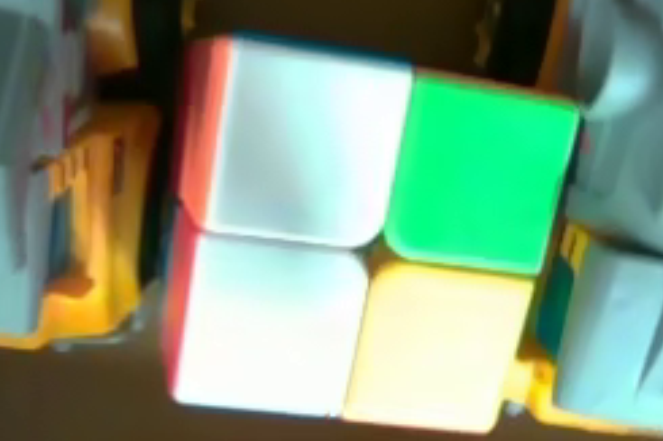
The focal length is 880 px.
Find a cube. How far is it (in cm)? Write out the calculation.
Pixel: (445, 315)
Edges: (360, 332), (514, 364)
Span in pixels = √((514 - 360)² + (364 - 332)²) = 157 px
Real span ≈ 2.3 cm
Depth = focal length · real span / span in pixels = 880 · 2.3 / 157 = 12.9 cm
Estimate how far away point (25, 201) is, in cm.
11.4
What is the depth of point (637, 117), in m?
0.114
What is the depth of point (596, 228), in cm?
12.3
